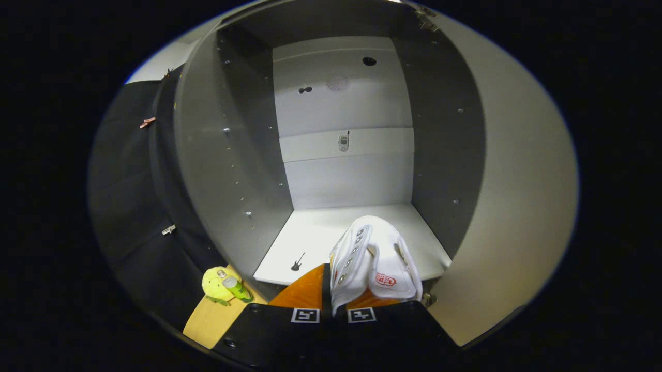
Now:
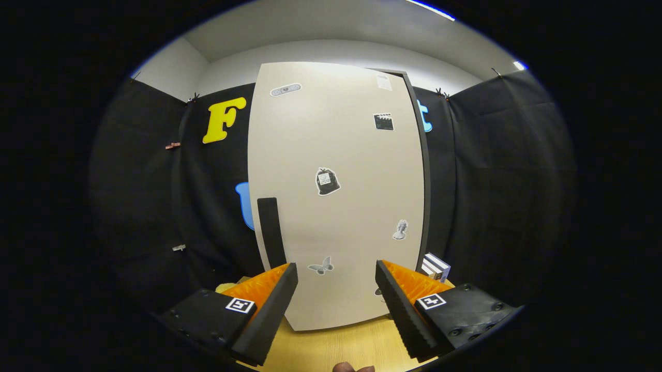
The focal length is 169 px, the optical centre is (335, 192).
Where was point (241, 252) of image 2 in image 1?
hidden
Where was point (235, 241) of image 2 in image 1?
hidden
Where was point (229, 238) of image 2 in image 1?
hidden
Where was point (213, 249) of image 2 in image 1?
[199, 226]
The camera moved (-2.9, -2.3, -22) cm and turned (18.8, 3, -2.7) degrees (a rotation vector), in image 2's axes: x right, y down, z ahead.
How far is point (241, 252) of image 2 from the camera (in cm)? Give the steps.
In image 1: hidden, so can't triangulate
Estimated depth ≈ 72.9 cm
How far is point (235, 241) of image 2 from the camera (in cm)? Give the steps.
In image 1: hidden, so can't triangulate
Estimated depth ≈ 72.3 cm
